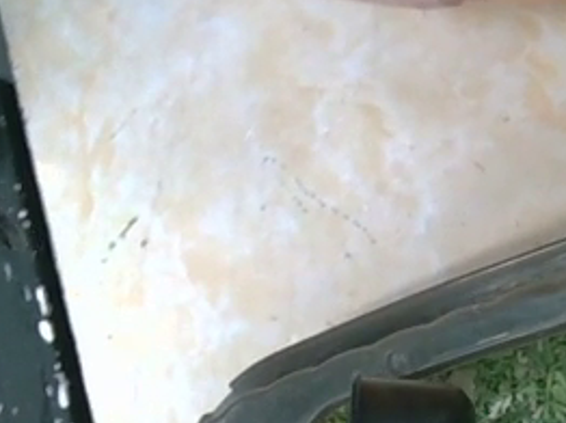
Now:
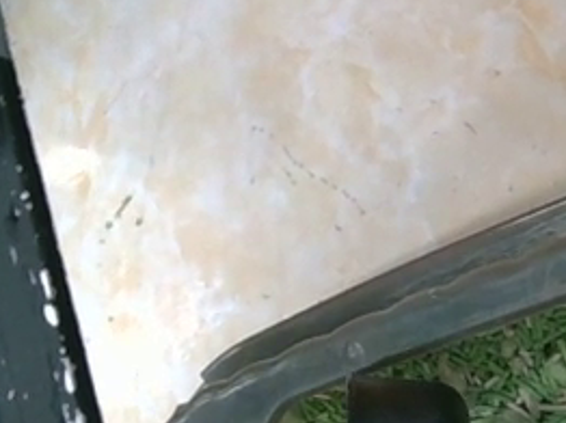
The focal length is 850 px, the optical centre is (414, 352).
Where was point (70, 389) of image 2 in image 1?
[63, 404]
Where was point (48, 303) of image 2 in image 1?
[43, 319]
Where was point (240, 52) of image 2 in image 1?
[255, 87]
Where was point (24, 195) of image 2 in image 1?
[22, 213]
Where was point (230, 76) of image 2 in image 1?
[243, 109]
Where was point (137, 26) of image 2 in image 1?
[149, 57]
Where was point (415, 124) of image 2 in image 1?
[427, 161]
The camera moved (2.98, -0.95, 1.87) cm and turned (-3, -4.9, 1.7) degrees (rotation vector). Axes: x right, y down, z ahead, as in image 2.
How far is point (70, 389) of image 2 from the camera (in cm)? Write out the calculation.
Match in image 1: (63, 404)
Lens distortion: small
With the camera's turn undone = (63, 404) rotated by (3, 4.9, -1.7) degrees = (147, 367)
Disparity in x = 147 − 70 = 77 px
Pixels from centre = 147 − 414 = -267 px
Depth = (focal length × move right − pixels from centre × move ahead) / disparity = (850 × 2.98 − (-267) × 1.87) / 77 = (2533 − (-499.29)) / 77 = 3032.29 / 77 = 39.4 cm
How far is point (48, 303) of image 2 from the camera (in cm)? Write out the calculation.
Match in image 1: (43, 319)
Lens distortion: small
With the camera's turn undone = (43, 319) rotated by (3, 4.9, -1.7) degrees = (124, 286)
Disparity in x = 124 − 48 = 76 px
Pixels from centre = 124 − 414 = -290 px
Depth = (focal length × move right − pixels from centre × move ahead) / disparity = (850 × 2.98 − (-290) × 1.87) / 76 = (2533 − (-542.3)) / 76 = 3075.3 / 76 = 40.5 cm
